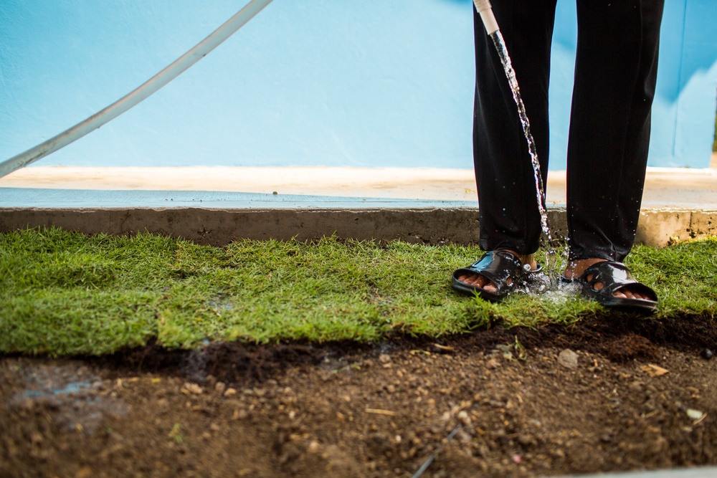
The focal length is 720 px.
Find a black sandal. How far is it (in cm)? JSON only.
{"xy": [492, 271], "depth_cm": 179.8}
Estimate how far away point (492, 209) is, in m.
1.868
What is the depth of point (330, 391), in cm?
142.3
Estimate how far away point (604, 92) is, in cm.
173.2
